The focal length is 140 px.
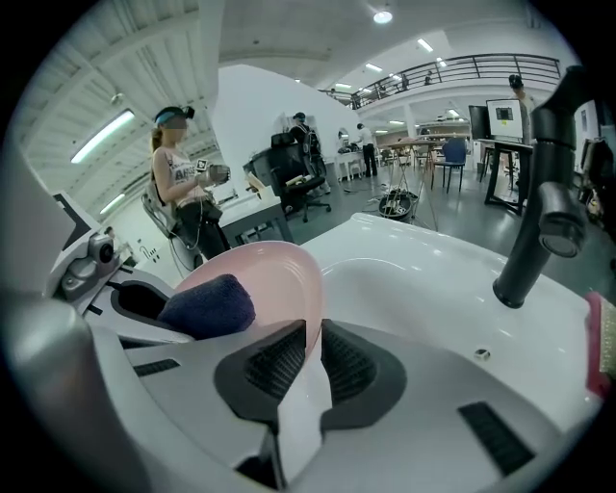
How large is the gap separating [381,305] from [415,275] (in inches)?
2.53

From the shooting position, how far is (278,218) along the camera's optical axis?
92.1cm

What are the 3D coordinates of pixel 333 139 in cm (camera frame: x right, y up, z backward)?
(56.9, 296.8, -335.9)

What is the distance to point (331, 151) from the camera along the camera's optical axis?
3.419 metres

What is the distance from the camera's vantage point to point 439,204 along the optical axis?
137.4 cm

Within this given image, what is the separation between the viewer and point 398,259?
0.202 m

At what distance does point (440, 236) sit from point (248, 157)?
9.842ft

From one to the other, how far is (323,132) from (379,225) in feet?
13.515

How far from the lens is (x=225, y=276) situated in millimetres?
132

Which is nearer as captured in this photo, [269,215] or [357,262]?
[357,262]

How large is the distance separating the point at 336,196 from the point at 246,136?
6.624 ft

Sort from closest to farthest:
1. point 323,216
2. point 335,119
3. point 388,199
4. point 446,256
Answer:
point 446,256 → point 388,199 → point 323,216 → point 335,119

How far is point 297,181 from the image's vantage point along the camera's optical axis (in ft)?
5.682

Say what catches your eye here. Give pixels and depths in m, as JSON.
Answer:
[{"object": "cloth", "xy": [208, 302], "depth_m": 0.109}]

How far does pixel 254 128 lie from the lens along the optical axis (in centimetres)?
221.5

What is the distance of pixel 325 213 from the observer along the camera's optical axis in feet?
6.200

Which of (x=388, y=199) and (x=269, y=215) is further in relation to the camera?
(x=388, y=199)

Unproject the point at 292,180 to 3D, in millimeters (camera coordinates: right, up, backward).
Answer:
(-264, 906, -1799)
